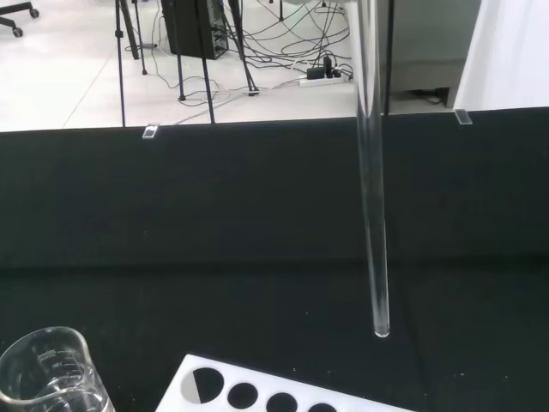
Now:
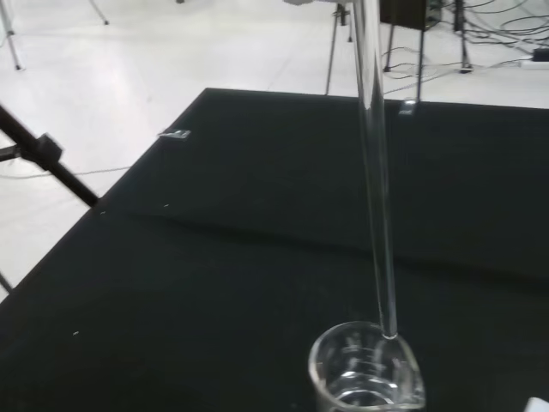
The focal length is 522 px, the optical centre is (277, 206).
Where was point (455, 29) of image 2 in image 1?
[240, 56]
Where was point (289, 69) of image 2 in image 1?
[84, 106]
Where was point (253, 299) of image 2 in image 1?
out of view
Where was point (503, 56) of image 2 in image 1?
[283, 77]
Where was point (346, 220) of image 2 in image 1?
[83, 243]
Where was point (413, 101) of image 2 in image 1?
[155, 126]
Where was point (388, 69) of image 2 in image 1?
[183, 97]
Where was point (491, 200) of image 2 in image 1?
[213, 204]
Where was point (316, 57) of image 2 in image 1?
[111, 92]
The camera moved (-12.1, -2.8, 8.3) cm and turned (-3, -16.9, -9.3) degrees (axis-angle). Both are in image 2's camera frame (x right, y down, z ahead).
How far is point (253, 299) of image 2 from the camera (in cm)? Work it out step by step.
Match in image 1: out of view, so can't triangulate
Estimated depth ≈ 52.5 cm
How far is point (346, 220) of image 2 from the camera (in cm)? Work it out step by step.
Match in image 1: (83, 243)
Lens distortion: small
With the camera's turn undone = (83, 243) rotated by (3, 16.9, 9.3) degrees = (244, 196)
Shift in x = 244 - 346 = -102 px
Pixels from centre = 244 - 277 = -33 px
Depth = (focal length × move right - pixels from centre × move ahead) / shift = (522 × (-12.1) - (-33) × 8.3) / (-102) = (-6316.2 - (-273.9)) / (-102) = -6042.3 / (-102) = 59.2 cm
